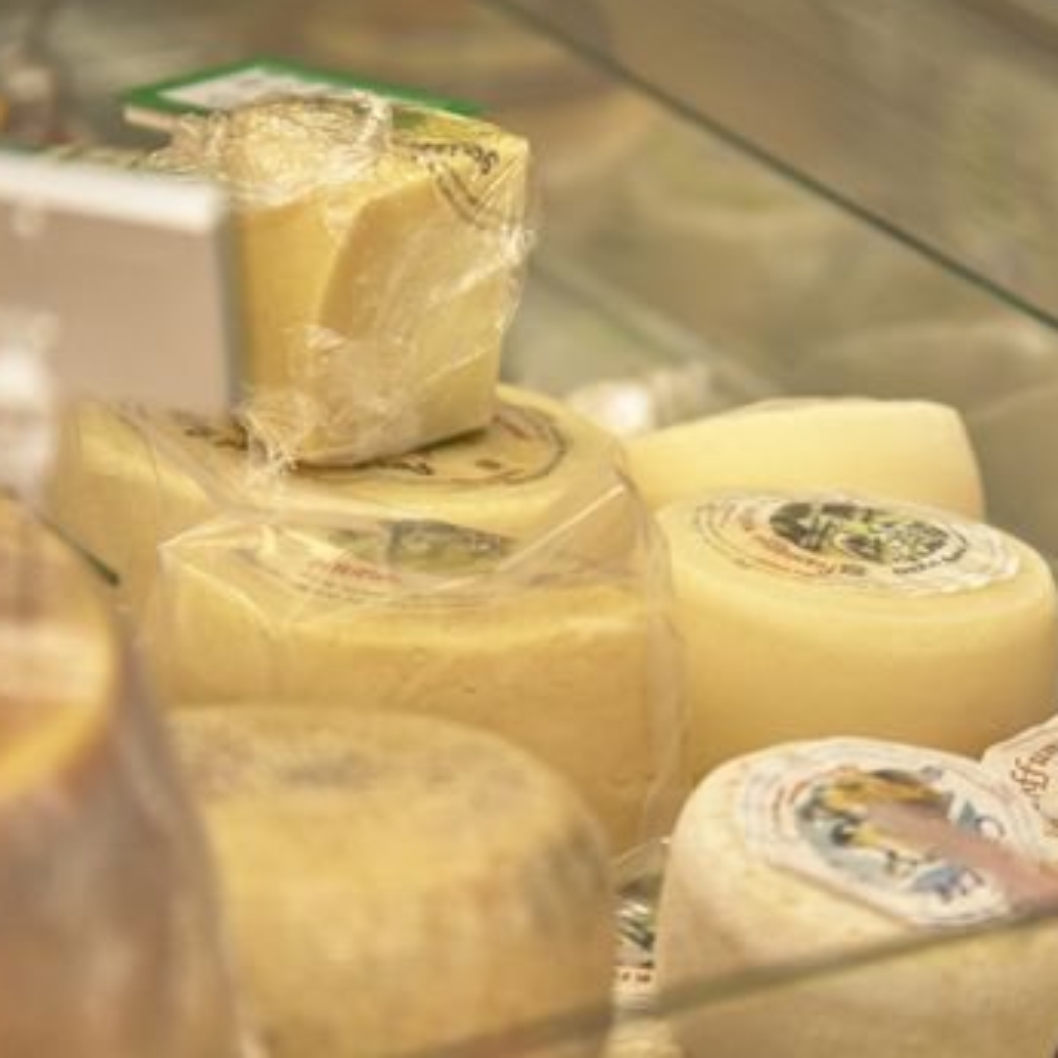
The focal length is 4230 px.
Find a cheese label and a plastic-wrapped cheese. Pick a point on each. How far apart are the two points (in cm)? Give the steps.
Cheese label: at (437, 464), depth ≈ 137.2 cm
Plastic-wrapped cheese: at (219, 473), depth ≈ 132.3 cm
Offset in the image plane ≈ 6.6 cm
Depth offset = 137.2 − 132.3 = 4.9 cm
Distance = √(offset in the image plane² + depth offset²) = √(6.6² + 4.9²) = 8.2 cm
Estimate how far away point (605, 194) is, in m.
1.807
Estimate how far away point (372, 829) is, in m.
1.090
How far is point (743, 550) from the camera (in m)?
1.362
